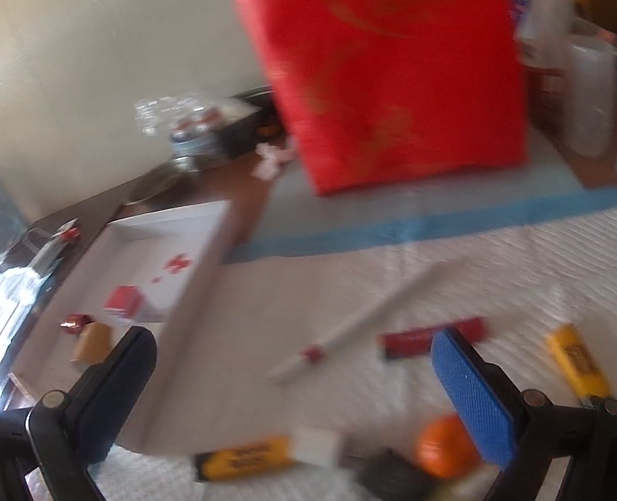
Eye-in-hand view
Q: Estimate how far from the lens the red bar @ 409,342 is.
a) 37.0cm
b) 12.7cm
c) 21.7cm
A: c
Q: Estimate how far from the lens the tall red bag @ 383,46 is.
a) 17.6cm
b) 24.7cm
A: b
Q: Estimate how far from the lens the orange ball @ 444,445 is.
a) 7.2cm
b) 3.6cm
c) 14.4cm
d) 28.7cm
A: c
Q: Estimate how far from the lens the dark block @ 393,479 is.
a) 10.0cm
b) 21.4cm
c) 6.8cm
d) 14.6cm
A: d
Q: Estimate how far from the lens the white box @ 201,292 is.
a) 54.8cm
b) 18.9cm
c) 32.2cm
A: c
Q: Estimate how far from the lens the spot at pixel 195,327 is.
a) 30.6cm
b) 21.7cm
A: a
